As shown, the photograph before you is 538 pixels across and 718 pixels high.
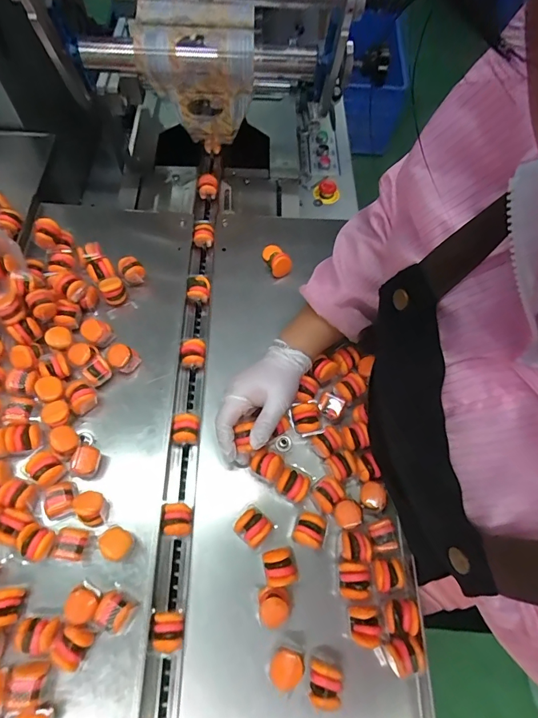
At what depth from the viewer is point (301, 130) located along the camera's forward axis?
100.7 cm

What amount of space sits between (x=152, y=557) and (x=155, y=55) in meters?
0.59

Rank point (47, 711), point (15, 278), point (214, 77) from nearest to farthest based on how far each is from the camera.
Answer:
point (47, 711) → point (15, 278) → point (214, 77)

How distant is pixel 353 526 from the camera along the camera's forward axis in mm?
439

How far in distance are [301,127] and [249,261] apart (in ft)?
1.90

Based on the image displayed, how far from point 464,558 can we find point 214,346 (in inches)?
14.97

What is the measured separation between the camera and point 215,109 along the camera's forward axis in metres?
0.60

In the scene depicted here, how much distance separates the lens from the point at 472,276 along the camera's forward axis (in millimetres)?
271

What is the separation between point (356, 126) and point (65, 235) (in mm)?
1574

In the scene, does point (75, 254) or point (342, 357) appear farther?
point (75, 254)

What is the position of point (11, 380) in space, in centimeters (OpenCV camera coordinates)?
(-29.4, 2.4, 47.5)

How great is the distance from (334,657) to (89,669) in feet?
0.78

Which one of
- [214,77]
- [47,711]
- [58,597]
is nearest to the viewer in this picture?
[47,711]

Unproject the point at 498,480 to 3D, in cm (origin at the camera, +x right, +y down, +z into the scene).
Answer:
(13.7, 7.2, 24.8)

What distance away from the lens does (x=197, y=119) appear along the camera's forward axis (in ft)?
2.06

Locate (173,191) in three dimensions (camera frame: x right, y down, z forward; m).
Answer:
(-0.155, -0.272, 0.679)

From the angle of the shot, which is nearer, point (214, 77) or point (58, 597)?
point (58, 597)

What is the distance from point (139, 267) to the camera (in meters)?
0.56

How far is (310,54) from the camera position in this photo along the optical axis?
20.42 inches

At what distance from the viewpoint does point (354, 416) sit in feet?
1.64

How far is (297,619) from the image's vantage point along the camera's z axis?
422 mm

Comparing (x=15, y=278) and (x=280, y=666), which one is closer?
(x=280, y=666)

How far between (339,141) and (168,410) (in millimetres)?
804
